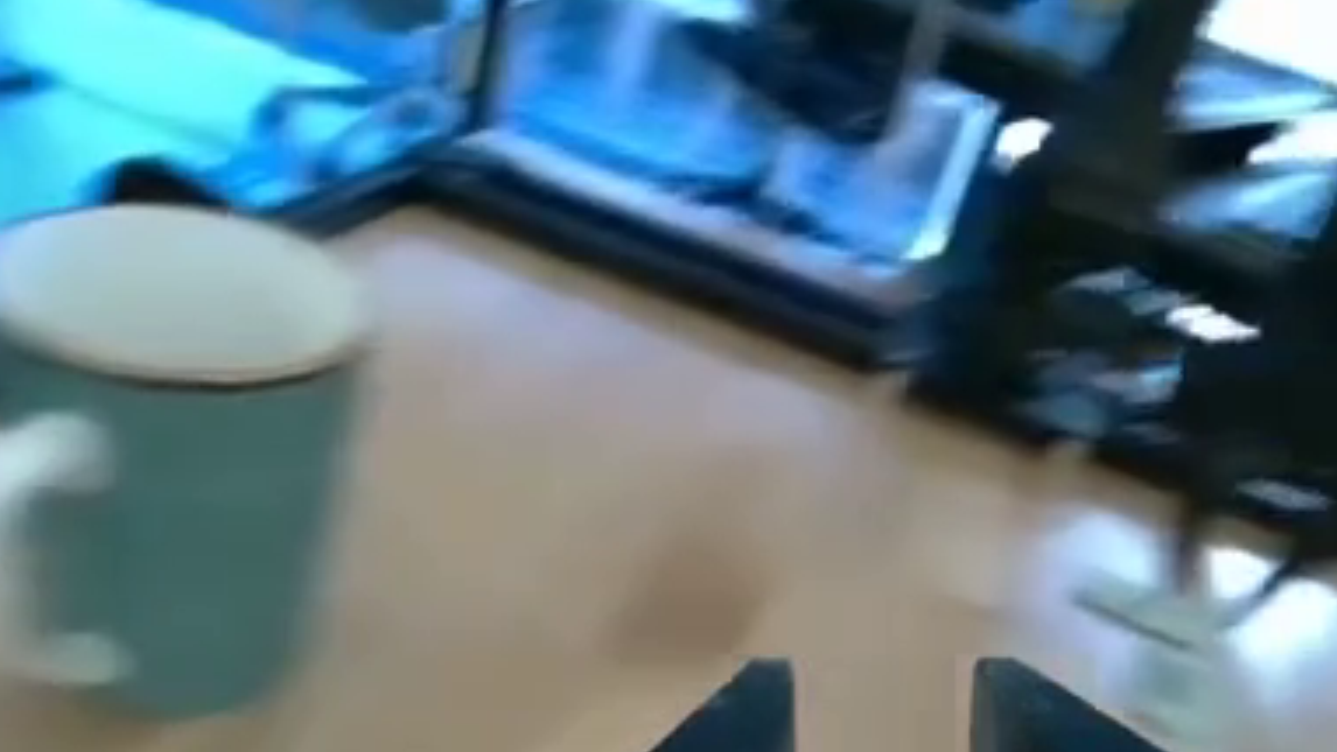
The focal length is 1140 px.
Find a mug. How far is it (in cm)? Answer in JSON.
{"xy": [176, 327], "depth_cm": 27.1}
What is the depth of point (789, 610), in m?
0.453
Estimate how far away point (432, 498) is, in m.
0.446
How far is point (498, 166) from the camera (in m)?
0.721
